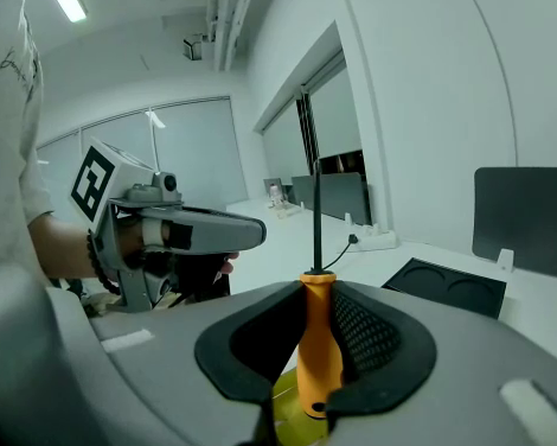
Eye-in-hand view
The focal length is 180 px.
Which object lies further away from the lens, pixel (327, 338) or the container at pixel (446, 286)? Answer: container at pixel (446, 286)
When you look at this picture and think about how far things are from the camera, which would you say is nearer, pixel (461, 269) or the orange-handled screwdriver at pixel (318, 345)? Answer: orange-handled screwdriver at pixel (318, 345)
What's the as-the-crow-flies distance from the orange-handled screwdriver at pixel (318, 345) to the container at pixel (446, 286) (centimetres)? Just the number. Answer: 28.8
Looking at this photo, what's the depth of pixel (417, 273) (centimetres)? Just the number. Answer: 28.9
